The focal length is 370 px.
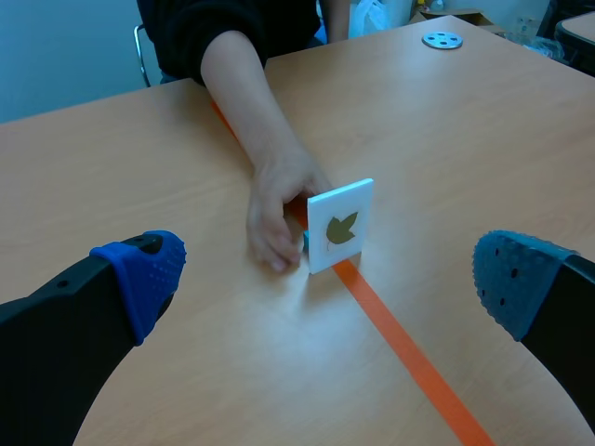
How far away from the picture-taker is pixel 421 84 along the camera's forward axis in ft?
2.003

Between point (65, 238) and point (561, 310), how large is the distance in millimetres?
437

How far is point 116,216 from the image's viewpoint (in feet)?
1.342

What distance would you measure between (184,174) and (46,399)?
1.362 feet

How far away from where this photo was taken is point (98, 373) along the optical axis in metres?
0.081

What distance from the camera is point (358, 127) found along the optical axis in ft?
1.722

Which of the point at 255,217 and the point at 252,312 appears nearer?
the point at 252,312

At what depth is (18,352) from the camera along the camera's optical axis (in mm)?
61

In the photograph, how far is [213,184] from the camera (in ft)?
1.458

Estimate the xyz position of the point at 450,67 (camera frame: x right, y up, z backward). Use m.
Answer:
(0.270, 0.294, -0.652)

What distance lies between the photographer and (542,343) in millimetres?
88

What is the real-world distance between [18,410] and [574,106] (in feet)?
2.387

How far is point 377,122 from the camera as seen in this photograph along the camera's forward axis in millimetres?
534

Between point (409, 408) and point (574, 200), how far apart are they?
1.085ft

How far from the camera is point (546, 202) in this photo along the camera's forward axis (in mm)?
424

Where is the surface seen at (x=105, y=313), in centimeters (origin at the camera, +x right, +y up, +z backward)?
(-4.4, -1.9, -8.2)

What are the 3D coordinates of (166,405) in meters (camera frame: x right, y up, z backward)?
(-0.103, -0.135, -0.279)

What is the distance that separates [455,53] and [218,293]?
0.646 metres

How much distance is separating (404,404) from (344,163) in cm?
29.2

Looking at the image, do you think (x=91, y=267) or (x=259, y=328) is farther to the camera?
(x=259, y=328)

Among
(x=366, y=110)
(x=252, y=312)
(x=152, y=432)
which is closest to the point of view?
(x=152, y=432)

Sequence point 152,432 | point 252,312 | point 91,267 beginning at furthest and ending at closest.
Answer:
point 252,312
point 152,432
point 91,267

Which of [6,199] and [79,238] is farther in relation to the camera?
[6,199]
